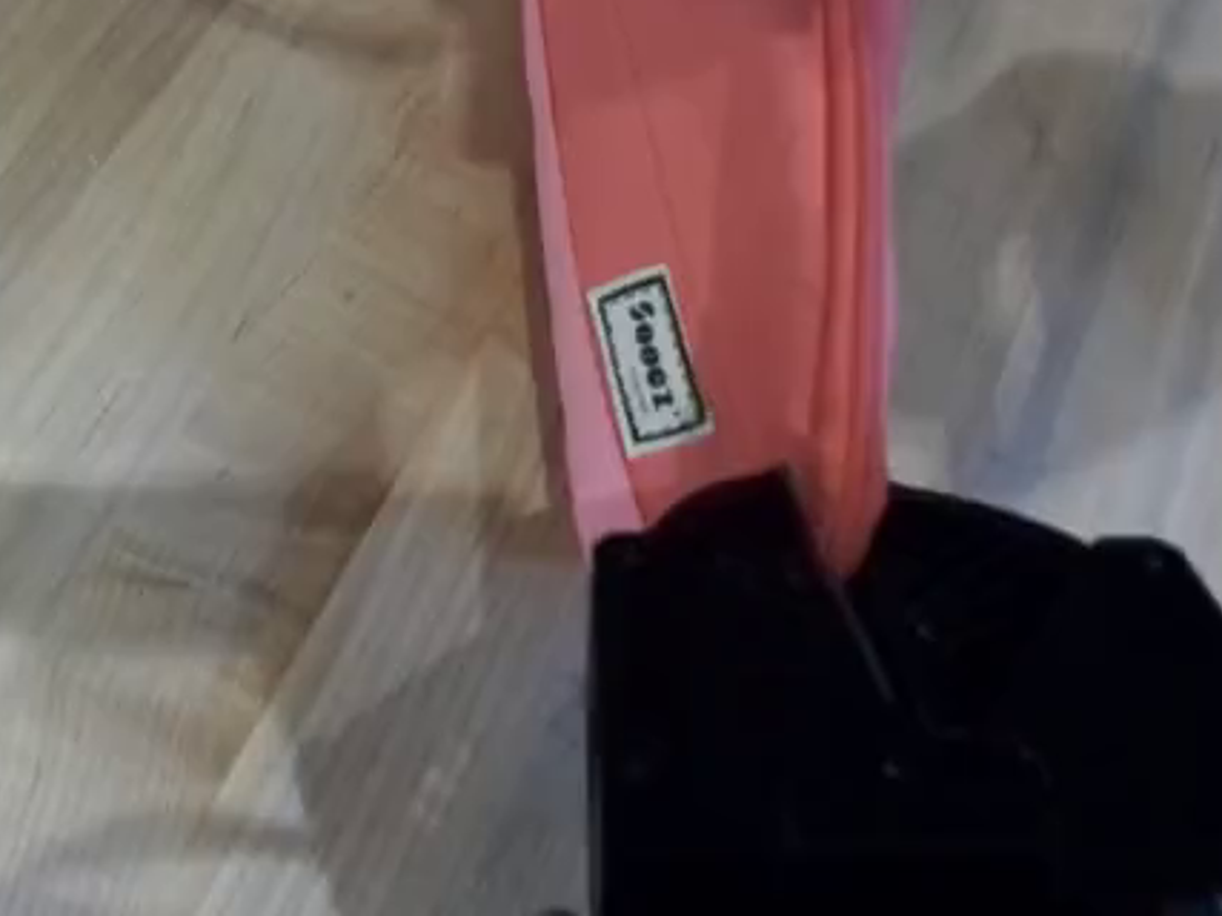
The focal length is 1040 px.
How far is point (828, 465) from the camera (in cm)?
17.6
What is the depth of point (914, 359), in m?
0.295
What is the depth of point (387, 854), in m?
0.224
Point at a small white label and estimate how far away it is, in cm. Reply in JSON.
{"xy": [665, 416], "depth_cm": 22.0}
